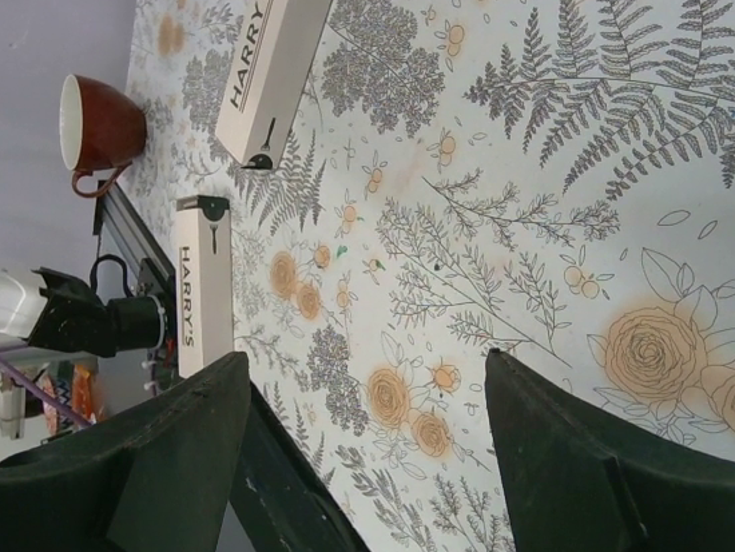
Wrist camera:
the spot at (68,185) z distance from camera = 78.9 cm
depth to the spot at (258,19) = 38.5 cm
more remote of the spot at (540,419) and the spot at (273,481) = The spot at (273,481)
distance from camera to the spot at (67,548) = 6.0 cm
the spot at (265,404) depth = 47.7 cm
